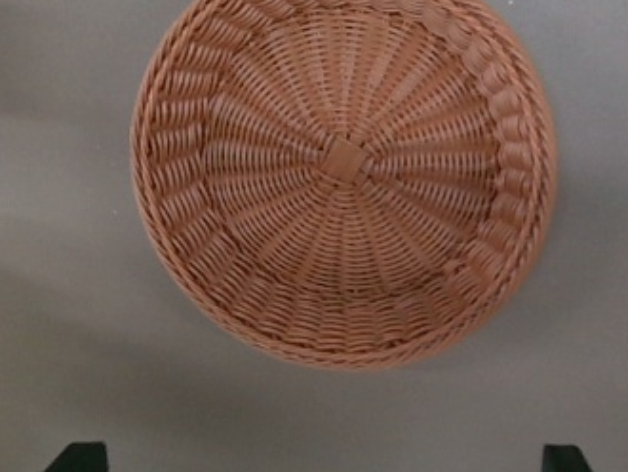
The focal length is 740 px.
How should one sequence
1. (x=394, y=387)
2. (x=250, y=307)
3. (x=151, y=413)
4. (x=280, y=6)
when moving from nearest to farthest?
(x=280, y=6) → (x=250, y=307) → (x=394, y=387) → (x=151, y=413)

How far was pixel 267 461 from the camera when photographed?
2.109ft

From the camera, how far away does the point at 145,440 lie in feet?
2.167

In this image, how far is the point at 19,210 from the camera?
2.042ft

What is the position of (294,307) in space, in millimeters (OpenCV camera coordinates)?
(-14, 54, 569)

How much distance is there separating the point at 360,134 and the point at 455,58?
0.087m

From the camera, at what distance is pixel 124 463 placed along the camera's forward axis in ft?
2.204

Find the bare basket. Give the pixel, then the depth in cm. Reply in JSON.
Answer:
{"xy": [345, 155], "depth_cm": 54.0}

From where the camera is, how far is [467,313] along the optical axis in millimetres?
511

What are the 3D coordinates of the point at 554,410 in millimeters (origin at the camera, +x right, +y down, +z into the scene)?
(193, 139, 578)

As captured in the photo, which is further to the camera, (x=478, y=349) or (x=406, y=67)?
(x=478, y=349)

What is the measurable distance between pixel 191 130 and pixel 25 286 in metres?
0.213

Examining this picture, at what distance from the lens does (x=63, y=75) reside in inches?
22.96

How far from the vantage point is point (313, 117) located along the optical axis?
53.9 centimetres

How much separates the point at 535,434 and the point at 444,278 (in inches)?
6.30

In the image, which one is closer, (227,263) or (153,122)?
(153,122)

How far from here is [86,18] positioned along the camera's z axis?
0.567 m

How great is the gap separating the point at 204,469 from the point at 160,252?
221 millimetres
